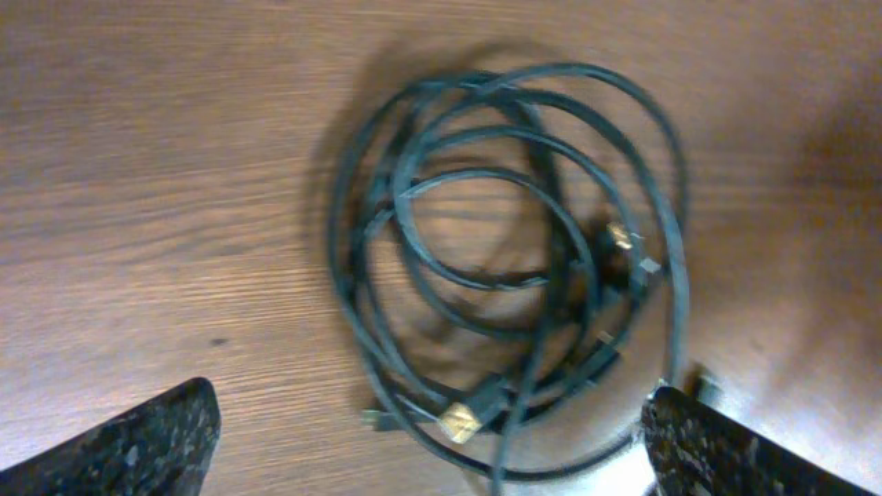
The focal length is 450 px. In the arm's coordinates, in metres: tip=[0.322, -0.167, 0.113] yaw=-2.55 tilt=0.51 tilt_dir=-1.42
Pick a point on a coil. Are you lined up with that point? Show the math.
Coil: pixel (350, 276)
Where the gripper would land: (379, 318)
Gap right in the image ≈ -0.014 m
Gap up in the image ≈ 0.020 m
Image right, in the arm's axes = (cos(yaw), sin(yaw)) = (cos(-2.55), sin(-2.55)) = (-0.830, -0.558)
Image up, in the arm's axes = (-sin(yaw), cos(yaw)) = (0.558, -0.830)
Move = gap right × image right + gap up × image up = -0.014 × (-0.830, -0.558) + 0.020 × (0.558, -0.830) = (0.023, -0.009) m
New position = tip + move = (0.322, -0.167) + (0.023, -0.009) = (0.345, -0.176) m
Distance to move = √(0.023² + (-0.009)²) = 0.025 m
Lined up (within 0.02 m)? 0.025 ≥ 0.02, so no
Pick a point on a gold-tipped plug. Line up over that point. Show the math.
Gold-tipped plug: pixel (462, 422)
Where the gripper would land: (379, 318)
Gap right in the image ≈ 0.038 m
Gap up in the image ≈ -0.049 m
Image right, in the arm's axes = (cos(yaw), sin(yaw)) = (cos(-2.55), sin(-2.55)) = (-0.830, -0.558)
Image up, in the arm's axes = (-sin(yaw), cos(yaw)) = (0.558, -0.830)
Move = gap right × image right + gap up × image up = 0.038 × (-0.830, -0.558) + (-0.049) × (0.558, -0.830) = (-0.059, 0.019) m
New position = tip + move = (0.322, -0.167) + (-0.059, 0.019) = (0.263, -0.148) m
Distance to move = √((-0.059)² + 0.019²) = 0.062 m
Lined up to begin with (within 0.02 m)? 0.062 ≥ 0.02, so no
